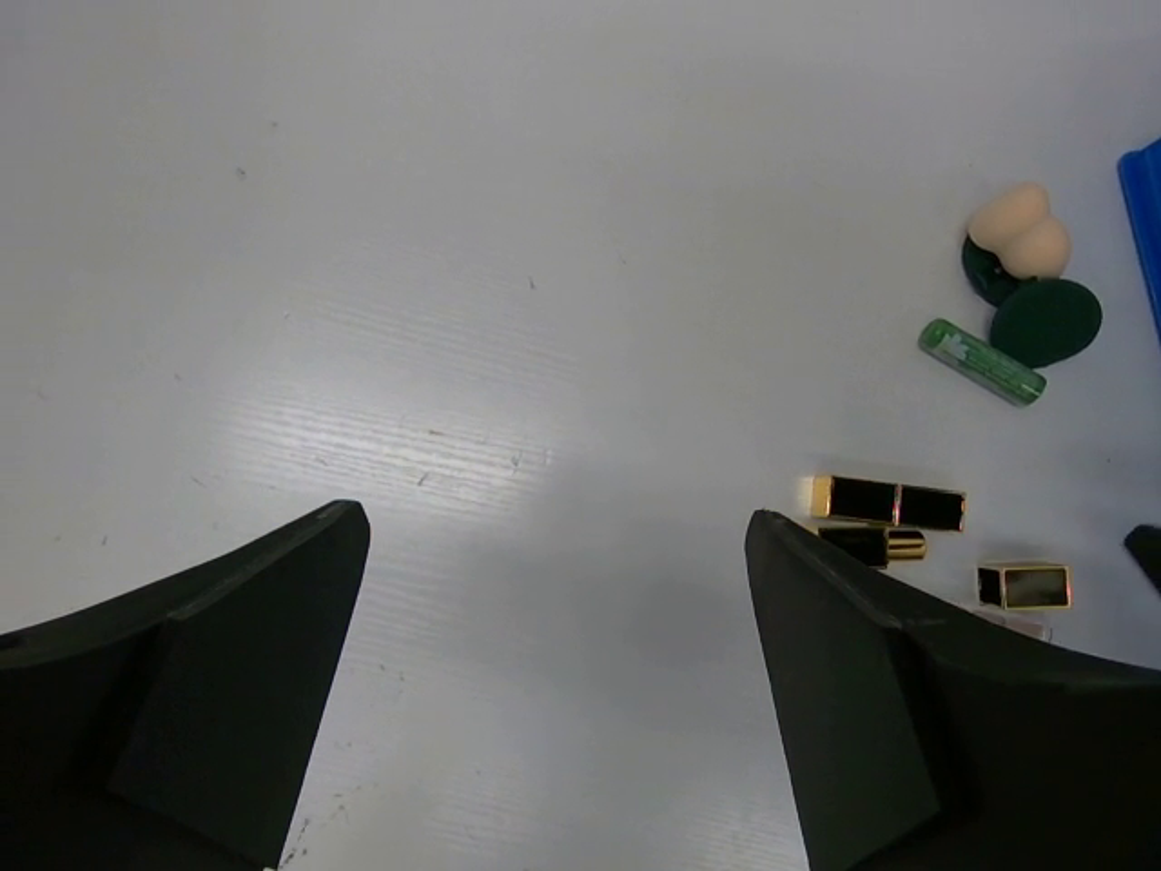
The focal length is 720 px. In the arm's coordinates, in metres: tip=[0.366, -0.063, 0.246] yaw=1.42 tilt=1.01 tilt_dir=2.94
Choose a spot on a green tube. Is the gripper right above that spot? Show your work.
Green tube: pixel (973, 358)
Spot straight below the gripper: (533, 529)
Gap right in the picture ≈ 0.236 m
Gap up in the picture ≈ 0.092 m
Picture right, in the arm's axes = (cos(yaw), sin(yaw)) = (cos(1.42), sin(1.42)) = (0.150, 0.989)
Picture up, in the arm's axes = (-sin(yaw), cos(yaw)) = (-0.989, 0.150)
Move = gap right × picture right + gap up × picture up = 0.236 × (0.150, 0.989) + 0.092 × (-0.989, 0.150) = (-0.056, 0.247) m
Target = tip + move = (0.366, -0.063) + (-0.056, 0.247) = (0.310, 0.184) m
Length of the move = √((-0.056)² + 0.247²) = 0.253 m
Lined up (within 0.02 m)? 0.253 ≥ 0.02, so no
